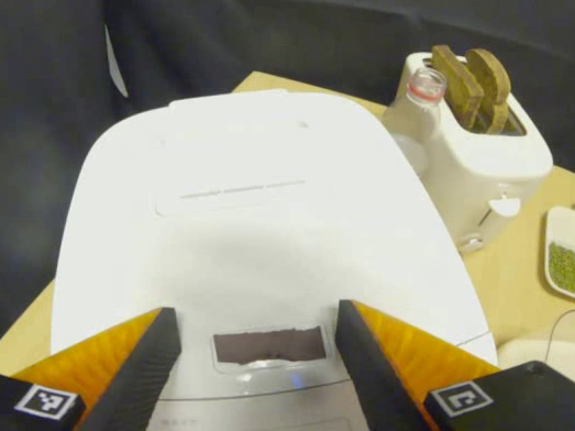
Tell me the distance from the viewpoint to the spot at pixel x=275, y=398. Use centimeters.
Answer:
14 cm
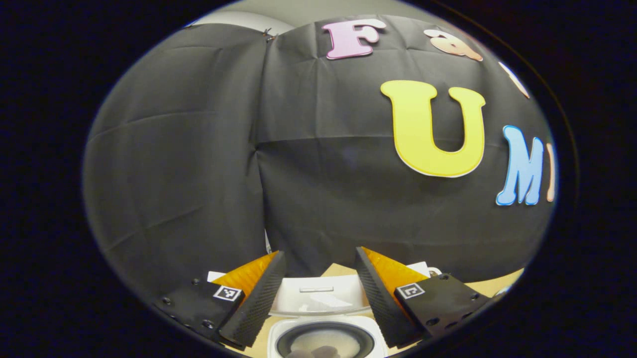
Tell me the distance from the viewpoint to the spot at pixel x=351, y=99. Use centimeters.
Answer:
46 cm
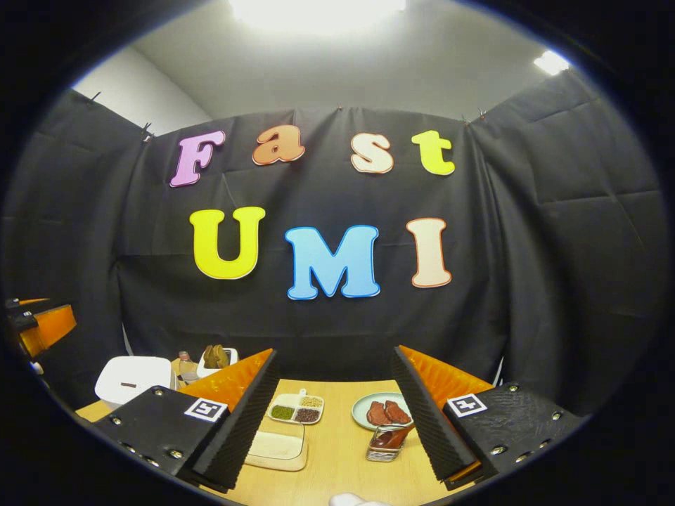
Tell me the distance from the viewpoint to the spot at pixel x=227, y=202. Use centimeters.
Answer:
84 cm
